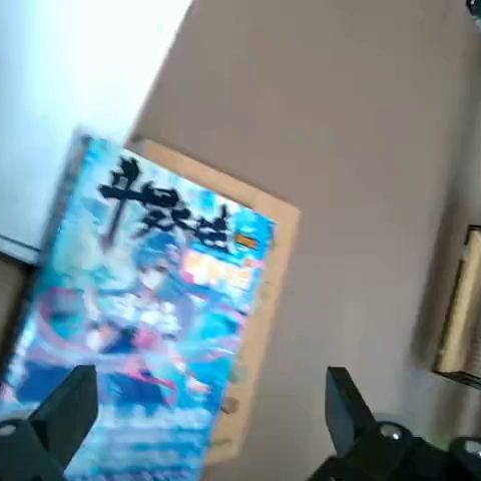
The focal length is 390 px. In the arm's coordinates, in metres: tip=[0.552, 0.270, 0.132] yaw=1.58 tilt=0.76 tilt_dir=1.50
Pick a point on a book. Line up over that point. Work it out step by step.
Book: pixel (136, 326)
Going straight down, the gripper lands at: (111, 313)
Error right in the picture ≈ 0.015 m
Error up in the picture ≈ -0.012 m
Picture right, in the arm's axes = (cos(yaw), sin(yaw)) = (cos(1.58), sin(1.58)) = (-0.009, 1.000)
Picture up, in the arm's axes = (-sin(yaw), cos(yaw)) = (-1.000, -0.009)
Move = error right × picture right + error up × picture up = 0.015 × (-0.009, 1.000) + (-0.012) × (-1.000, -0.009) = (0.012, 0.015) m
Goal = tip + move = (0.552, 0.270) + (0.012, 0.015) = (0.564, 0.285) m
Distance to move = √(0.012² + 0.015²) = 0.019 m
Lined up already (within 0.02 m)? 0.019 < 0.02, so yes
